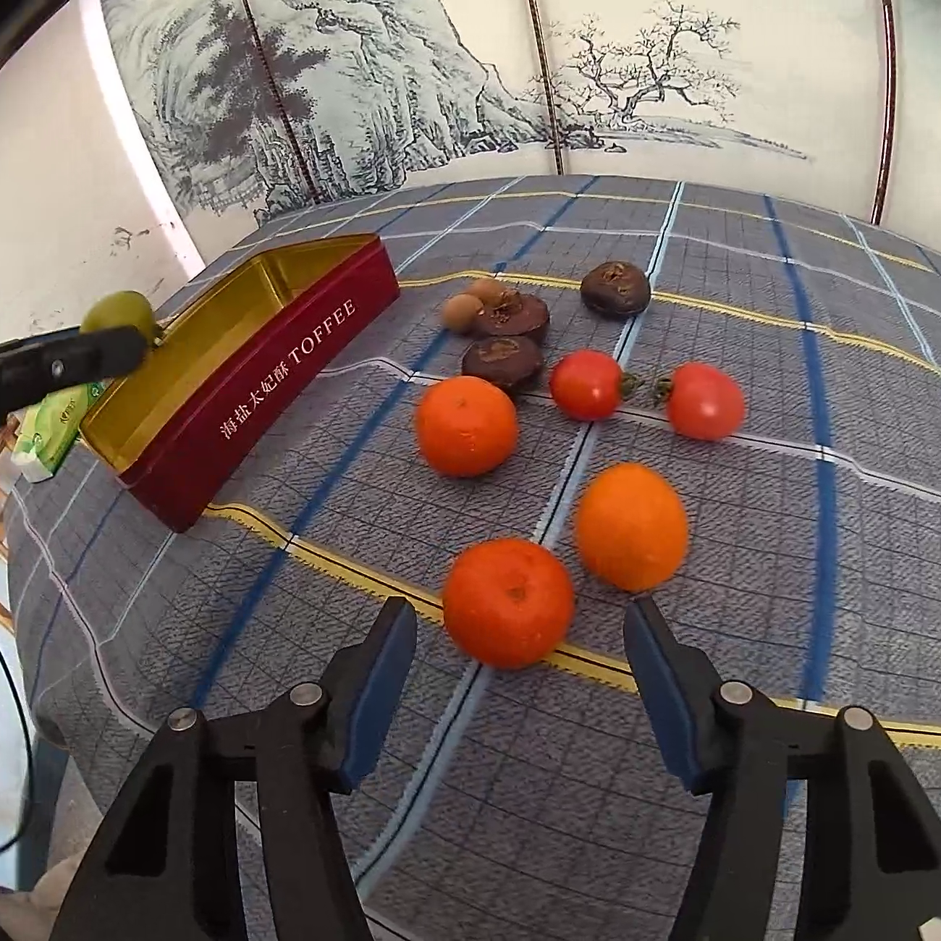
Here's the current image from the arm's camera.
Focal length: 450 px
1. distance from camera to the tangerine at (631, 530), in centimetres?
~12.6 centimetres
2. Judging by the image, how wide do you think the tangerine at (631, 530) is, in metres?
~0.037 metres
